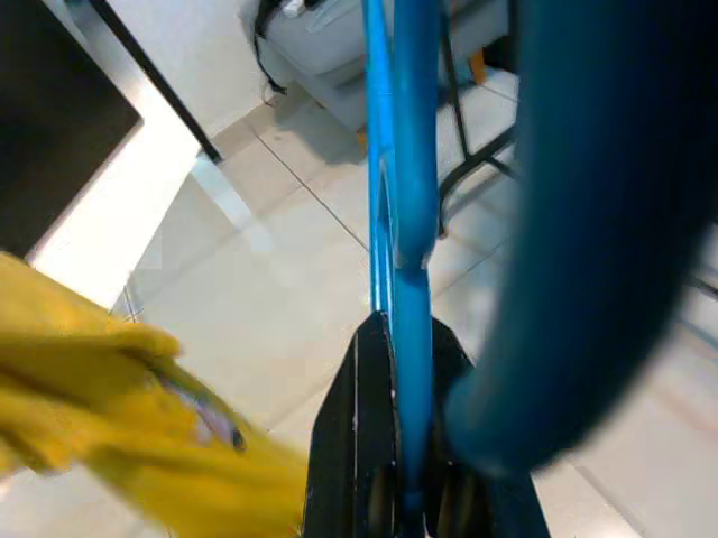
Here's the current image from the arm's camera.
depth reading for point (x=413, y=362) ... 70 mm.
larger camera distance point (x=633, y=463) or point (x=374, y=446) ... Point (x=633, y=463).
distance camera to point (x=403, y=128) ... 63 mm.
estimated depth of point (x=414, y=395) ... 70 mm.
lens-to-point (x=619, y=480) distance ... 605 mm.
